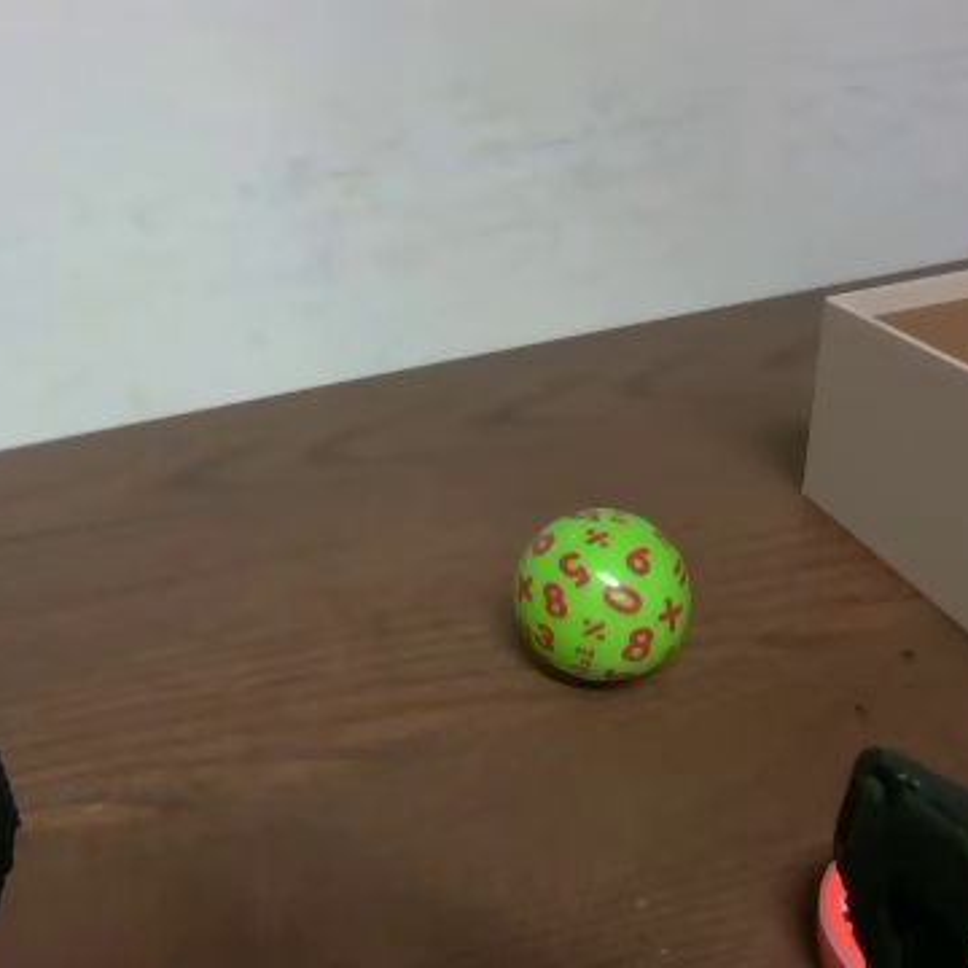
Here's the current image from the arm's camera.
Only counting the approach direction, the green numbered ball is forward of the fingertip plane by 19.2 centimetres.
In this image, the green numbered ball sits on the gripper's right.
